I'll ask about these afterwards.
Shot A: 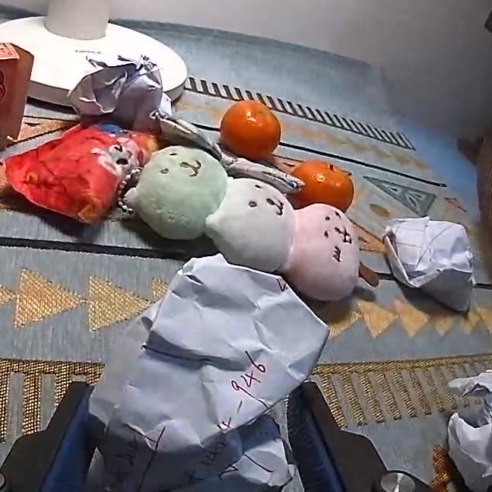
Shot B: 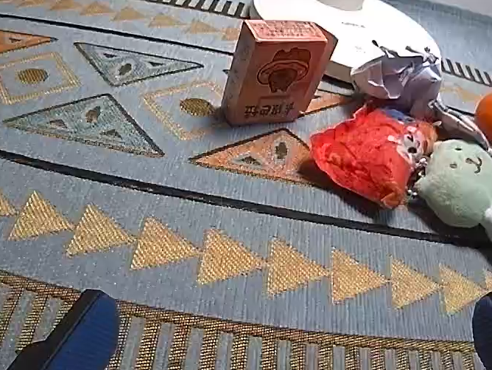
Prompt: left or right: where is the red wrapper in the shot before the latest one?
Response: Left

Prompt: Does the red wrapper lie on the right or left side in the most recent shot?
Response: Right

